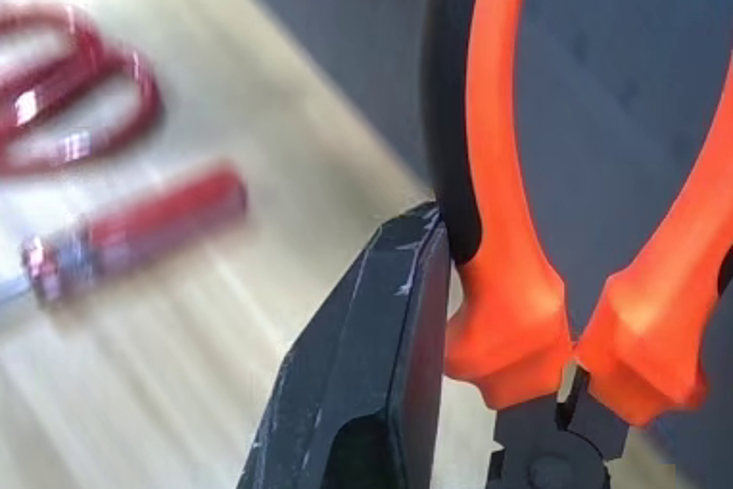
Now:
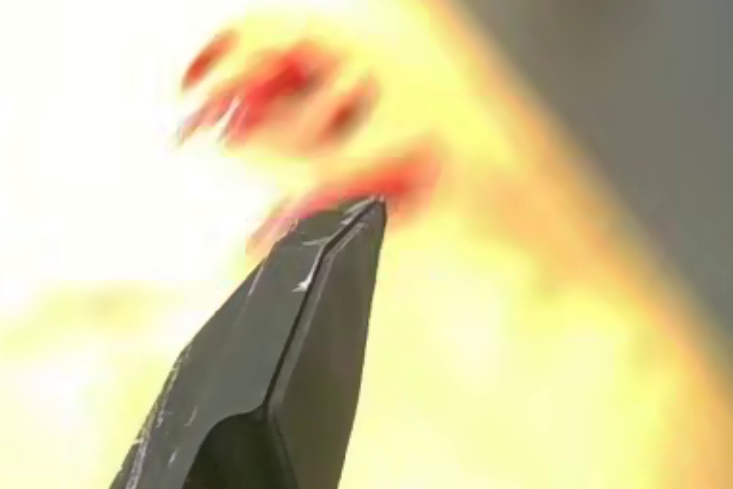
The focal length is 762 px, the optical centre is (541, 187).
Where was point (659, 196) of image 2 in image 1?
hidden
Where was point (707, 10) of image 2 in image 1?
[540, 2]
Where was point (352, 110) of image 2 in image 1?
[160, 104]
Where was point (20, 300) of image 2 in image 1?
out of view
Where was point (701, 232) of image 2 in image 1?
[551, 232]
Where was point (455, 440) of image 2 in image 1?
hidden
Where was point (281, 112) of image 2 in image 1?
[72, 113]
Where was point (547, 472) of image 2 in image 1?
out of view
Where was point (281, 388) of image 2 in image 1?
on the gripper
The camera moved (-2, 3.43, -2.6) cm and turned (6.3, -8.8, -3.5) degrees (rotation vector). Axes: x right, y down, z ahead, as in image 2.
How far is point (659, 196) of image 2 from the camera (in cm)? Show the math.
Same point in image 1: hidden, so can't triangulate
Depth by eye ~ 34.7 cm
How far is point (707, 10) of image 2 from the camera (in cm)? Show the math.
Same point in image 1: (540, 2)
Lens distortion: small
Corrected for the turn = (540, 2) rotated by (-6.3, 8.8, 3.5) degrees = (666, 91)
Parallax in y = 91 - 10 = 81 px
Pixels from centre = 91 - 187 = -96 px
Depth = (focal length * move down - pixels from centre * move ahead) / parallax = (762 * 3.43 - (-96) * (-2.6)) / 81 = (2613.66 - 249.6) / 81 = 2364.06 / 81 = 29.2 cm
